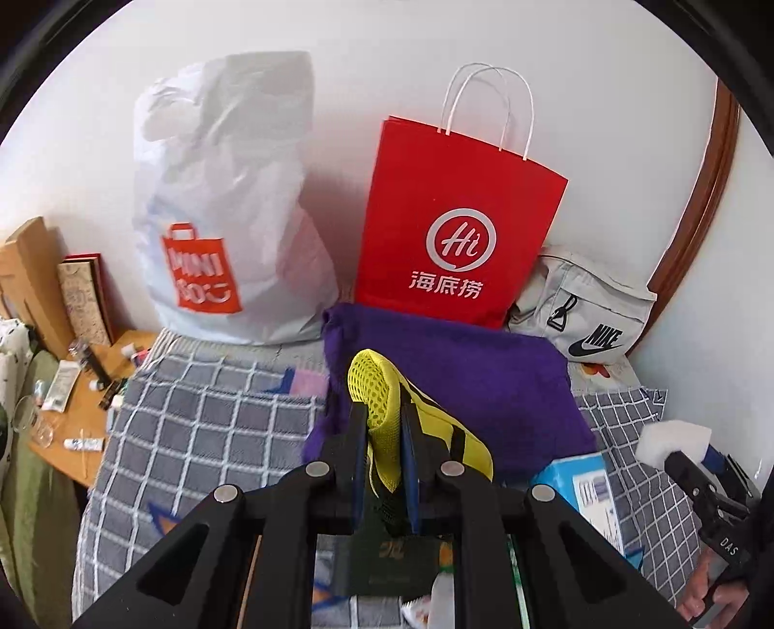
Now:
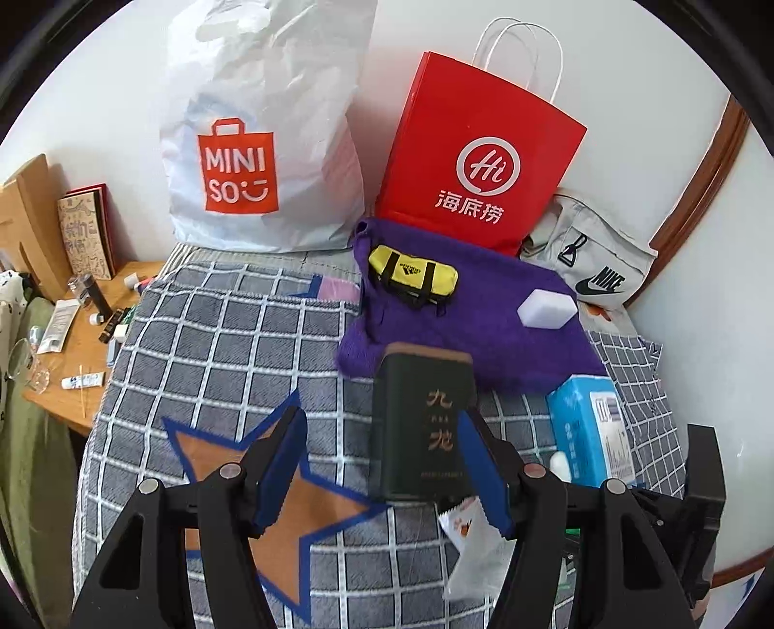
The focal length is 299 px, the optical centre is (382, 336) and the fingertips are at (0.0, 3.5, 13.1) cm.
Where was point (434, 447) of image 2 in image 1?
[385, 555]
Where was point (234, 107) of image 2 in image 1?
[184, 211]
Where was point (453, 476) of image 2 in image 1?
[404, 581]
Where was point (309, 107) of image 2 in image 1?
[255, 206]
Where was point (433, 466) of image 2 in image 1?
[386, 571]
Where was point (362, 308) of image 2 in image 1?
[329, 405]
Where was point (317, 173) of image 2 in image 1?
[272, 275]
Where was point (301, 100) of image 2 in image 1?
[245, 200]
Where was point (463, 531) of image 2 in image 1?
[425, 620]
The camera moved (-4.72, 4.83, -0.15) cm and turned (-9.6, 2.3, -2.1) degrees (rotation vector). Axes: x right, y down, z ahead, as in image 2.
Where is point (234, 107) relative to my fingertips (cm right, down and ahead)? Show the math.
In image 1: (184, 211)
Lens distortion: large, but it has little effect on this depth
Corrected for the turn = (184, 211) rotated by (9.6, -2.3, 2.1) degrees = (152, 133)
Disparity in x = 152 - 234 = -82 px
Pixels from centre = 152 - 382 = -230 px
Depth = (focal length * move right - pixels from centre * move ahead) / disparity = (299 * (-4.72) - (-230) * (-0.15)) / (-82) = (-1411.28 - 34.5) / (-82) = -1445.78 / (-82) = 17.6 cm
Right of the camera ~ -12.8 cm
Down from the camera ~ -19.8 cm
Offset = (right, down, depth) - fingertips = (-12.8, -19.8, 17.6) - (0.0, 3.5, 13.1) = (-12.8, -23.3, 4.5) cm
Between the fingers? no
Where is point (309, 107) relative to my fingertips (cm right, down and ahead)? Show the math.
In image 1: (255, 206)
Lens distortion: large, but it has little effect on this depth
Corrected for the turn = (255, 206) rotated by (9.6, -2.3, 2.1) degrees = (234, 132)
Disparity in x = 234 - 309 = -75 px
Pixels from centre = 234 - 382 = -148 px
Depth = (focal length * move right - pixels from centre * move ahead) / disparity = (299 * (-4.72) - (-148) * (-0.15)) / (-75) = (-1411.28 - 22.2) / (-75) = -1433.48 / (-75) = 19.1 cm
Right of the camera ~ -6.1 cm
Down from the camera ~ -19.3 cm
Offset = (right, down, depth) - fingertips = (-6.1, -19.3, 19.1) - (0.0, 3.5, 13.1) = (-6.1, -22.8, 6.0) cm
Between the fingers? no
